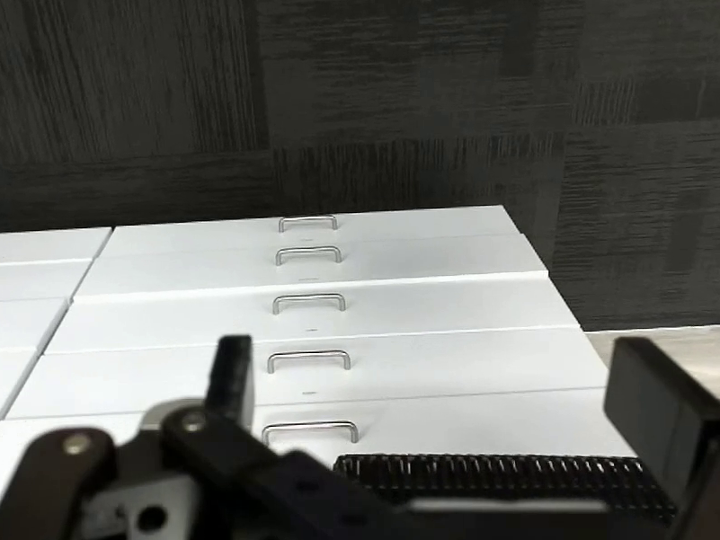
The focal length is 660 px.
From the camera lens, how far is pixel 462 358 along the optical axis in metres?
0.903

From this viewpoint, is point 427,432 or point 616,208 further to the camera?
point 616,208

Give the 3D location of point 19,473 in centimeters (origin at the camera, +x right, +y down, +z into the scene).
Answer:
(-5.2, 3.1, 9.5)

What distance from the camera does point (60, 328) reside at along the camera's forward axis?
3.180 ft

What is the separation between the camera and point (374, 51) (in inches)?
49.43

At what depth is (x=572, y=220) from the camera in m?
1.479

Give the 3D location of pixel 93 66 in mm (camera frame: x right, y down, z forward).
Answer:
(-500, -383, 1217)

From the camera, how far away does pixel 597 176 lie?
1429 mm

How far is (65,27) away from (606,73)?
40.02 inches

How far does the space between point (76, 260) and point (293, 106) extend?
50.3cm

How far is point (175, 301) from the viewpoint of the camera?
3.414 feet

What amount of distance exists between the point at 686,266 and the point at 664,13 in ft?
1.888

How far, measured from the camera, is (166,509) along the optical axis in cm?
11.0

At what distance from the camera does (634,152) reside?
4.627 ft

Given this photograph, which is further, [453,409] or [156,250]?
[156,250]

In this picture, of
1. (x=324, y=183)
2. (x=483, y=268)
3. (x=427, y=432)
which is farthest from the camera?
(x=324, y=183)

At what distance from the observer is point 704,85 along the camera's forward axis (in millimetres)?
1351

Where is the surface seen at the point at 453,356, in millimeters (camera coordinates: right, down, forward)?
(126, 118, 908)

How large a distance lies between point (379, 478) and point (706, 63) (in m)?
1.143

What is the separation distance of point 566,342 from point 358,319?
295 millimetres

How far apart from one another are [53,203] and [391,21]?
77.3cm

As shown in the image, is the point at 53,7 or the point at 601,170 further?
the point at 601,170

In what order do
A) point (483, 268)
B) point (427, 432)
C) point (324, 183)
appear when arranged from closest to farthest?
point (427, 432), point (483, 268), point (324, 183)
